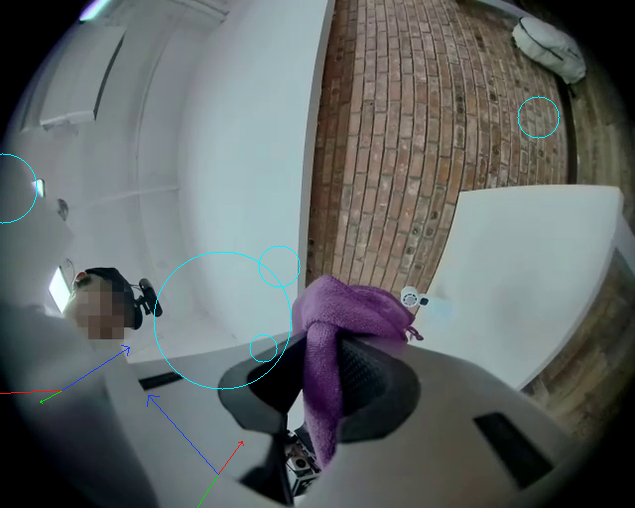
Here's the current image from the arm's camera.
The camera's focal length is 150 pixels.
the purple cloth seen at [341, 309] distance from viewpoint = 10cm
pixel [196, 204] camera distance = 110cm
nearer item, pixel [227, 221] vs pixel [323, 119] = pixel [323, 119]
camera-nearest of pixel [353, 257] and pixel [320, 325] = pixel [320, 325]
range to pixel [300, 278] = 84cm
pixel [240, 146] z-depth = 70cm
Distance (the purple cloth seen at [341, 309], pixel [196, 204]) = 160cm
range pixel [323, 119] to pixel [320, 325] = 90cm
